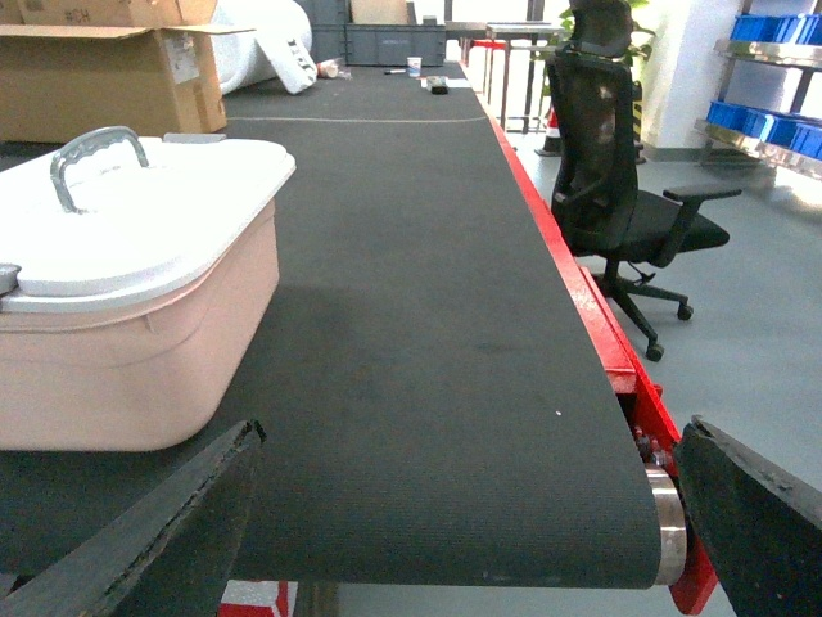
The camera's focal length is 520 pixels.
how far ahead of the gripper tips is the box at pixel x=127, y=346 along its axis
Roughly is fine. 177 millimetres
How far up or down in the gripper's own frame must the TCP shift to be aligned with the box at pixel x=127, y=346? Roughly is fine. down by 96 millimetres
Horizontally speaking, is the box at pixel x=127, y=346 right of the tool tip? no
